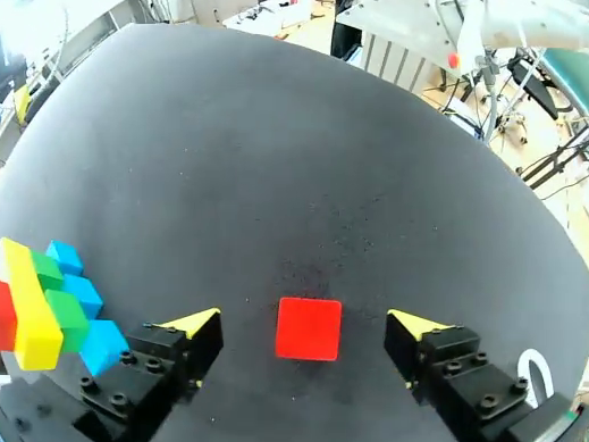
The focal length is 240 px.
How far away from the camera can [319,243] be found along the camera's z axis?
153 mm

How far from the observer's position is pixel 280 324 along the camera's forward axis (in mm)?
109

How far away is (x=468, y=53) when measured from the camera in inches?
9.28

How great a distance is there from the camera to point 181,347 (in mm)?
69

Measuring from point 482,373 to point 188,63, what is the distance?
0.370 m

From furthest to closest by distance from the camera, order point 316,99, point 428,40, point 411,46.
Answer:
point 411,46 > point 428,40 > point 316,99

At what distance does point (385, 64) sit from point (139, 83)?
0.495 m

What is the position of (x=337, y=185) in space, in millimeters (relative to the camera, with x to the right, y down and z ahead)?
(31, -25, 167)

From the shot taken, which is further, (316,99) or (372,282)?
(316,99)

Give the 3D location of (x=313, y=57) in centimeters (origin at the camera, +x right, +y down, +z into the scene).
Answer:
(2.0, -18.6, 22.5)

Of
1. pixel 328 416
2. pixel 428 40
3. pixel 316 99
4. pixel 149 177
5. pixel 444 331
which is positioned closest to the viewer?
pixel 444 331

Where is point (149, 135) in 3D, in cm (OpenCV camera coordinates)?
(-14.4, -8.5, 19.5)

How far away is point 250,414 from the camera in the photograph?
0.115m

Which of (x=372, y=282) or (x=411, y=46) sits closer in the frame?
(x=372, y=282)

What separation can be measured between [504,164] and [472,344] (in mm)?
221

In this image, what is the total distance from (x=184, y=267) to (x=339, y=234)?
0.354ft

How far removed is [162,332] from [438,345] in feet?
0.312

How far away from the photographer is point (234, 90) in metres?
0.208

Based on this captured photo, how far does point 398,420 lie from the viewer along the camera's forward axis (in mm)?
107

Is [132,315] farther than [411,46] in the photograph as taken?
No

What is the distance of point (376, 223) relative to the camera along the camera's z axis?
15.6cm

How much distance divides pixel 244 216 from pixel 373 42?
1.659ft

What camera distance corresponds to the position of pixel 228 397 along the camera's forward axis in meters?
0.119
